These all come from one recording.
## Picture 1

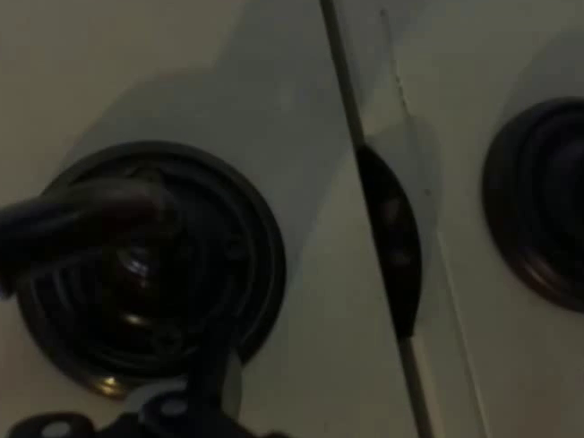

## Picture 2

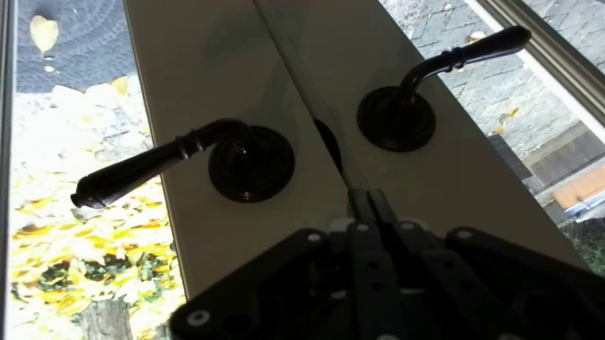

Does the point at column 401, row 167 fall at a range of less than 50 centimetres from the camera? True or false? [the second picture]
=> True.
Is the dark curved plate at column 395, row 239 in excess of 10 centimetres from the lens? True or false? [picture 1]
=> True.
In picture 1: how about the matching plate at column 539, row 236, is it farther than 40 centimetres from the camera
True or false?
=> False.
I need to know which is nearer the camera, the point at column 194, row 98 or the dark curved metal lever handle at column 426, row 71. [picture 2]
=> The dark curved metal lever handle at column 426, row 71.
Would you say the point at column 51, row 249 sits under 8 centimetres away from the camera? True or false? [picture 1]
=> False.
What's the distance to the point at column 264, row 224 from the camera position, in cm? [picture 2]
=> Approximately 26.0 centimetres.
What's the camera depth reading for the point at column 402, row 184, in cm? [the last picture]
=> Approximately 27.8 centimetres.
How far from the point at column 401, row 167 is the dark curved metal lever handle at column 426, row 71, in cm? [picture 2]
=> Approximately 7.7 centimetres.
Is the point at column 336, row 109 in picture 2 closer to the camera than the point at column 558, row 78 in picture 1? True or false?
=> False.
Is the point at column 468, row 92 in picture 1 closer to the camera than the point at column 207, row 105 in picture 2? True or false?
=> True.
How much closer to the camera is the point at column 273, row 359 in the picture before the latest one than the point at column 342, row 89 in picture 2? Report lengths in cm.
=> 15.4 centimetres.
